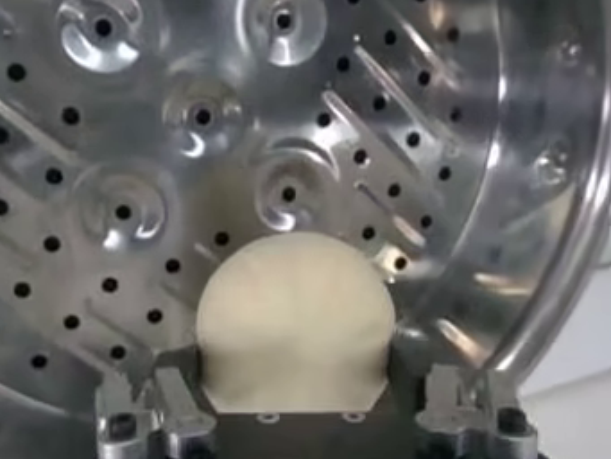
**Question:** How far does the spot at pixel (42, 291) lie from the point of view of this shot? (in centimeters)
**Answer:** Depth: 23.7cm.

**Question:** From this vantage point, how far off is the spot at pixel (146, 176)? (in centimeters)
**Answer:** Somewhere near 23.5cm.

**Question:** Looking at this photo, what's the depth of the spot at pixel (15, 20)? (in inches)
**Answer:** Its depth is about 8.2in.

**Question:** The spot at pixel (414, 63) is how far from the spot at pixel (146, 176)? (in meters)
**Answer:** Close to 0.125m.

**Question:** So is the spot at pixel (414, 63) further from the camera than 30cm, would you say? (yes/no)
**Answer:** No.

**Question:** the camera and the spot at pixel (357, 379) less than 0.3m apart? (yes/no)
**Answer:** Yes.

